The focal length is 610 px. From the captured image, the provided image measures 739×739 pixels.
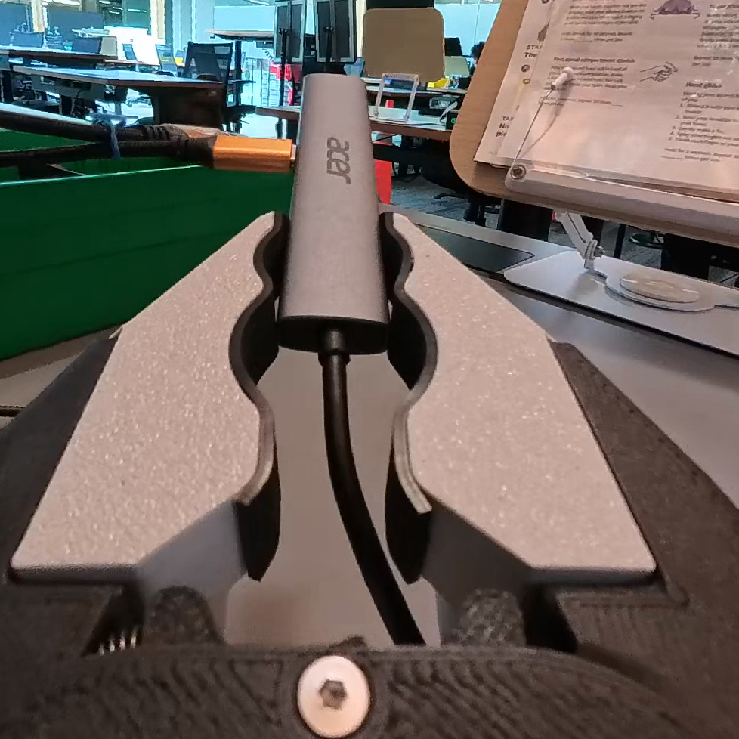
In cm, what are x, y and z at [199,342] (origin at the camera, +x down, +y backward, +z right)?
(-0.5, -9.2, -2.6)

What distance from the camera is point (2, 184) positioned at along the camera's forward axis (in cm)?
28.8

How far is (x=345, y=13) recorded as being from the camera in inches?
104.44

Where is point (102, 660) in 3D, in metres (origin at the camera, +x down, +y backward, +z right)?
(0.024, -0.055, -0.023)

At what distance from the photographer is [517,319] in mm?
100

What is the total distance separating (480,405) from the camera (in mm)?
85

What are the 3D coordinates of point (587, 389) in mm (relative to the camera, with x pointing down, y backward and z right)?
(1, -88, 30)

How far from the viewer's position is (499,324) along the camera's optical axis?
99 mm

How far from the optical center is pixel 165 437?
7.8 cm

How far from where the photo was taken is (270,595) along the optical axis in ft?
0.720

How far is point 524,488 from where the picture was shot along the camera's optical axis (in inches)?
2.97

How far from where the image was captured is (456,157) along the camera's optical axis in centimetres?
48.8
